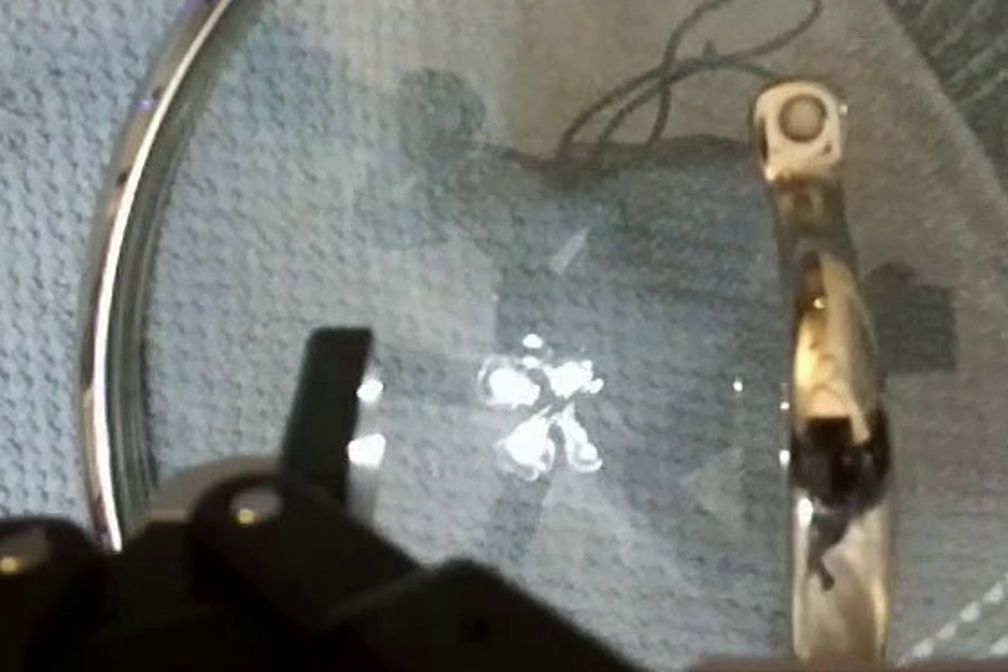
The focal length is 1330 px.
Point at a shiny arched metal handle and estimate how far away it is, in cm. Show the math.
Location: (835, 457)
Edge pixels: (790, 374), (878, 367)
Apparent size = sqrt((878 - 790)**2 + (374 - 367)**2) = 88 px
True size ~ 1.2 cm
Depth = focal length * true size / apparent size = 1330 * 1.2 / 88 = 18.1 cm
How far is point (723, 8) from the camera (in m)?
0.238
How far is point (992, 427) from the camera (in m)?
0.247
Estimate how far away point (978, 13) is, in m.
0.236
